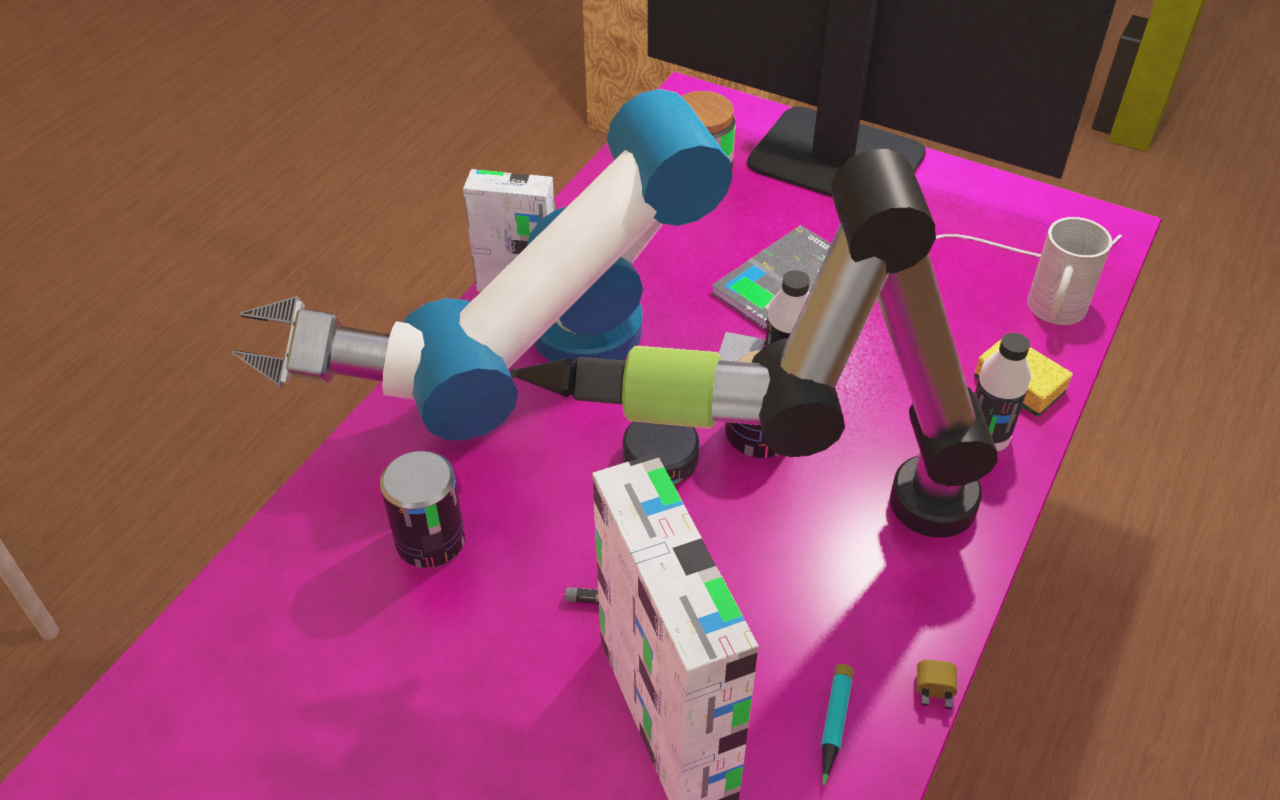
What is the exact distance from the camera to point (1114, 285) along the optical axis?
62.22 inches

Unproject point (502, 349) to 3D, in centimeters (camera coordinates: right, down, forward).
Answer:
(-14.6, -5.4, 130.9)

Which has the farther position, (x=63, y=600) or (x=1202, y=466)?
(x=1202, y=466)

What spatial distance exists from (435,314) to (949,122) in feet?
2.463

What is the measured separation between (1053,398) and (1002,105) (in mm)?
400

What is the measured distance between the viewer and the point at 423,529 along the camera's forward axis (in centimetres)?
123.6

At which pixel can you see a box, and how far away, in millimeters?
(503, 217), 1479 millimeters

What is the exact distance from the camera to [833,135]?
1699 millimetres

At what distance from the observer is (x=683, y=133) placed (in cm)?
132.3

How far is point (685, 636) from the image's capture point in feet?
3.027

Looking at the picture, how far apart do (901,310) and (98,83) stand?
8.883 ft

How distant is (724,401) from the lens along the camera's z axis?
3.503 ft

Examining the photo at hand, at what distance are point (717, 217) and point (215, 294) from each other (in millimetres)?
1366

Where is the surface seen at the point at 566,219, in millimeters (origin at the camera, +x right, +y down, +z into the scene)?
(-79, -195, 1331)

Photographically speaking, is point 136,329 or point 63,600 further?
point 136,329

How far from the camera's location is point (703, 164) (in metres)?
1.330

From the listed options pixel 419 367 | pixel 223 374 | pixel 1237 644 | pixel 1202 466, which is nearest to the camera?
pixel 419 367

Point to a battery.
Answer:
(582, 595)

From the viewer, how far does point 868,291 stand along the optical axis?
1.026 meters
